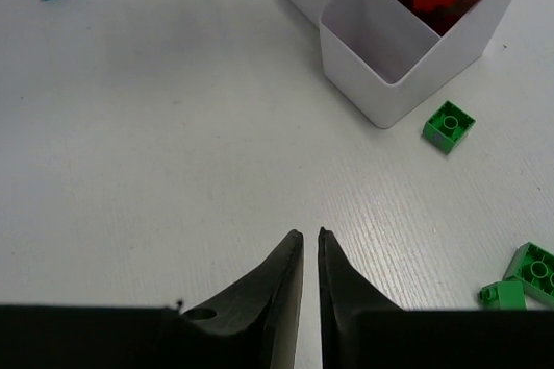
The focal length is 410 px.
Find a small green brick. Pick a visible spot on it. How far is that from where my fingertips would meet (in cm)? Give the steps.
Where the fingertips would meet: at (311, 240), depth ≈ 14.9 cm
Small green brick: at (449, 125), depth ≈ 37.0 cm
Ahead = object depth − fingertip depth = 37.0 − 14.9 = 22.1 cm
Right of the fingertips ≈ 11.6 cm
Down from the fingertips ≈ -7.9 cm
Distance = √(ahead² + right² + down²) = √(22.1² + 11.6² + (-7.9)²) = 26.2 cm
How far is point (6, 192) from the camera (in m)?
0.367
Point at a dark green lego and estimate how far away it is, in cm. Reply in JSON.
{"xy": [551, 281], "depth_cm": 30.7}
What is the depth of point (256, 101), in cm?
39.4
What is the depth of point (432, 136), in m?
0.365
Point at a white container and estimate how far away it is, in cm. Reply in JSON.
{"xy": [386, 60], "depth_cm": 38.1}
